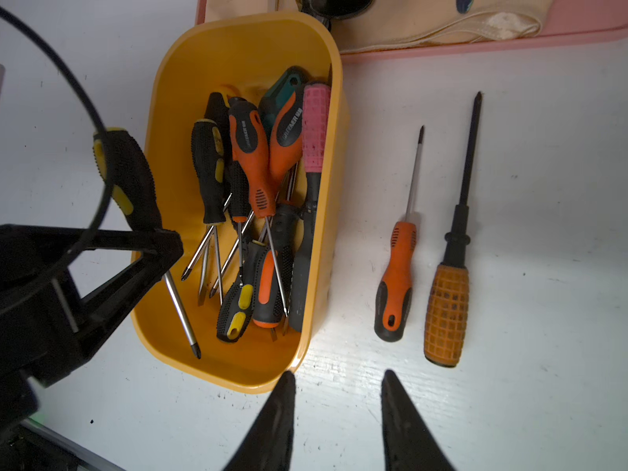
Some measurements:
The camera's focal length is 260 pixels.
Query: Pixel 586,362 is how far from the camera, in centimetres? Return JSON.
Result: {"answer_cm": 16.1}
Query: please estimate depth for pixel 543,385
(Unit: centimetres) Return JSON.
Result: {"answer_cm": 16.9}
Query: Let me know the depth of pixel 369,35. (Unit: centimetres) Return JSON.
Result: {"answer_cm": 21.7}
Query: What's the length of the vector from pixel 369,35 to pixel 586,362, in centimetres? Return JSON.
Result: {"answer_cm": 27.5}
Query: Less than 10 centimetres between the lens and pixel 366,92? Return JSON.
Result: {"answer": false}
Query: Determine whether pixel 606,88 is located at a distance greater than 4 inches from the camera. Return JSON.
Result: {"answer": true}
